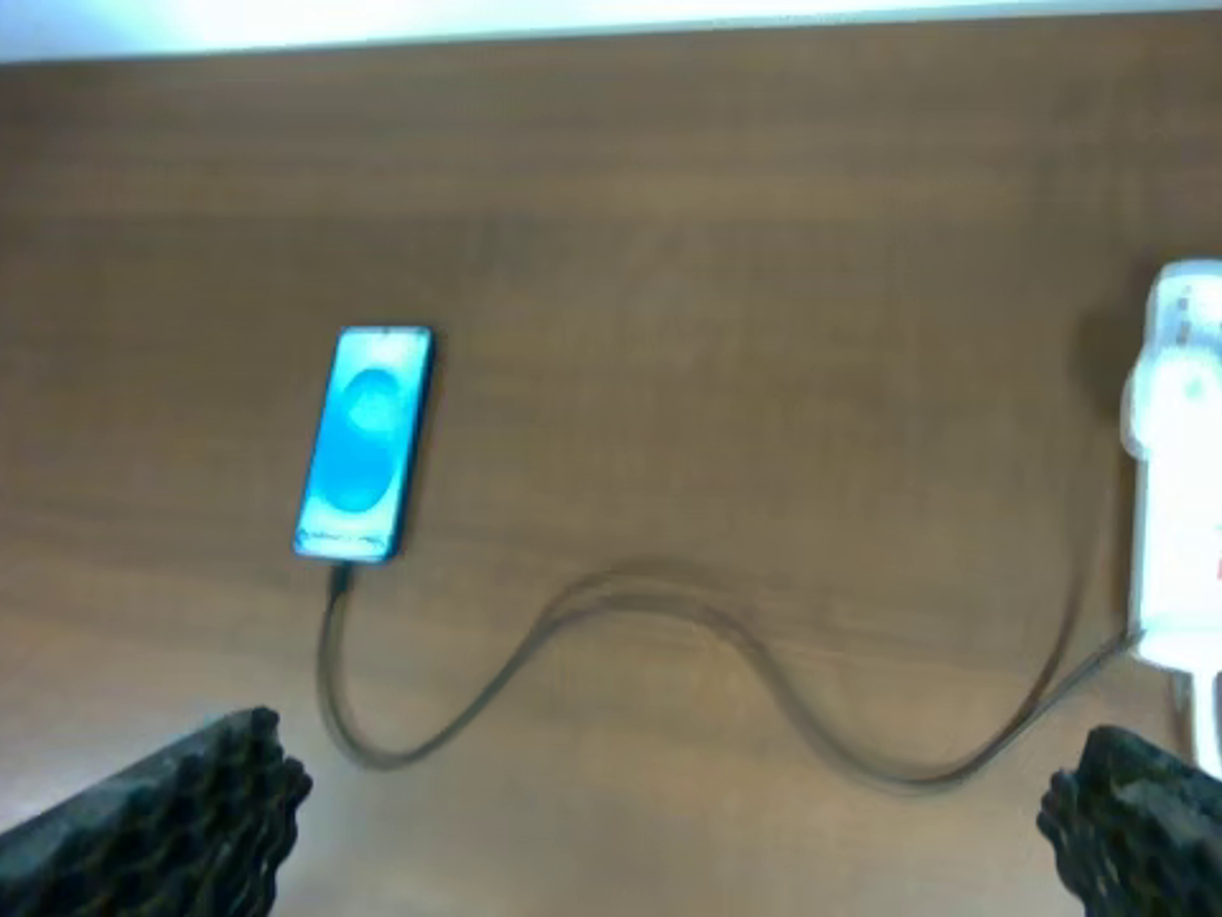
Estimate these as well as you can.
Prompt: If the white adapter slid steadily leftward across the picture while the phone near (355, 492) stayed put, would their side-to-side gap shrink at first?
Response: yes

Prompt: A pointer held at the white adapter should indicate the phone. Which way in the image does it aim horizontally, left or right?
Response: left

